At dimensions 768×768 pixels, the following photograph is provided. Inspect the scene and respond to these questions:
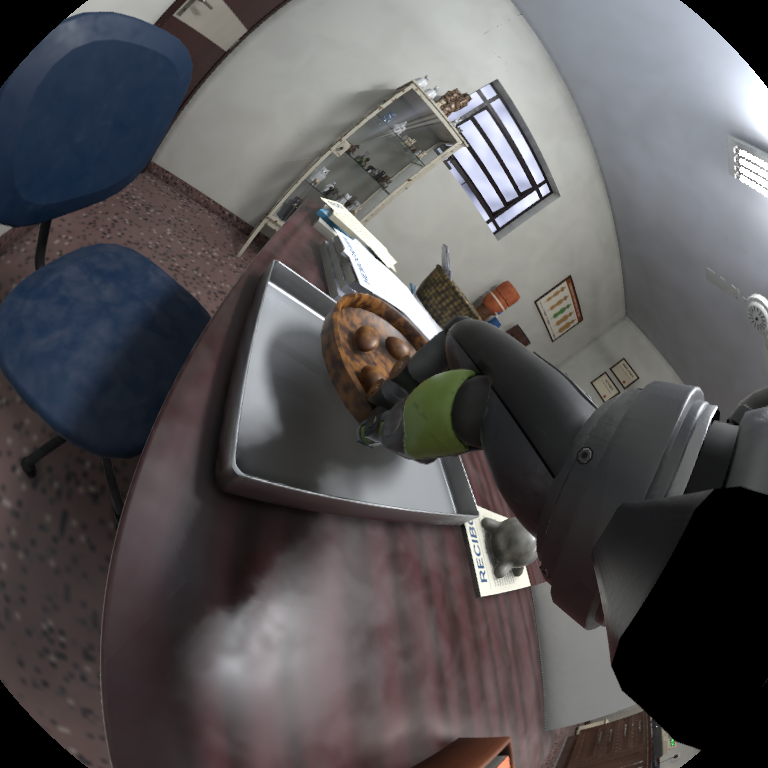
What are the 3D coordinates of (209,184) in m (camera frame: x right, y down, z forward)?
(-1.195, -1.367, 1.421)

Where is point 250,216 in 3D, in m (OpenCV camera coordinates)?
(-0.950, -1.192, 1.694)

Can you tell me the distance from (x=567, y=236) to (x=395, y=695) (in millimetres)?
3187

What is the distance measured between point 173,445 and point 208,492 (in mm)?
27

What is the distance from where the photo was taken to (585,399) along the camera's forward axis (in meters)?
0.070

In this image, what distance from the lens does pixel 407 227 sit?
2.012 m

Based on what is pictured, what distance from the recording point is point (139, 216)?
3.263ft

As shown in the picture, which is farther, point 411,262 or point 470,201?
point 411,262

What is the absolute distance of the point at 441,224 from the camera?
2.028 m

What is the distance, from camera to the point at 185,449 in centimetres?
11.3

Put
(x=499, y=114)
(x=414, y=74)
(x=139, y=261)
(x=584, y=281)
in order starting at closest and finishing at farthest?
(x=139, y=261), (x=414, y=74), (x=499, y=114), (x=584, y=281)

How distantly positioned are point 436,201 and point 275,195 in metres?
1.170

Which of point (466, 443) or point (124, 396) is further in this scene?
point (124, 396)

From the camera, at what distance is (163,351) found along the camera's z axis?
404 mm

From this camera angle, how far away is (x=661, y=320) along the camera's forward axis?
225.7 centimetres

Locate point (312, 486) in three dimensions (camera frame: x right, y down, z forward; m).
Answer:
(-0.042, 0.060, 0.161)

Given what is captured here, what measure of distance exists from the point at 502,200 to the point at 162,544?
271.5 cm

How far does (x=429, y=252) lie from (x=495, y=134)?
1.174 meters

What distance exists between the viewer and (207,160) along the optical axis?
4.224 ft

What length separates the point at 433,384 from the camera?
0.099 meters

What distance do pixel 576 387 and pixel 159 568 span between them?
160 millimetres

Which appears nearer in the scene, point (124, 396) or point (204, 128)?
point (124, 396)

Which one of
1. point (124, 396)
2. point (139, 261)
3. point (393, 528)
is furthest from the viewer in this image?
point (139, 261)
